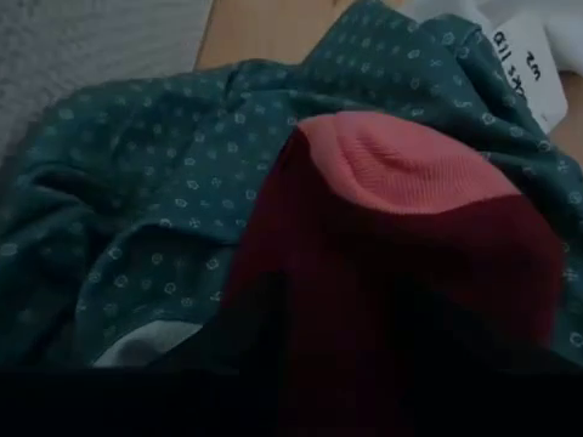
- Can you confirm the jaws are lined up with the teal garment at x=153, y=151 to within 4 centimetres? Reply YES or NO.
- NO
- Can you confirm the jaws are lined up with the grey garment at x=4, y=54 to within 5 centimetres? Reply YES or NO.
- NO
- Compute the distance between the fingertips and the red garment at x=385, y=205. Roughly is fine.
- about 3 centimetres
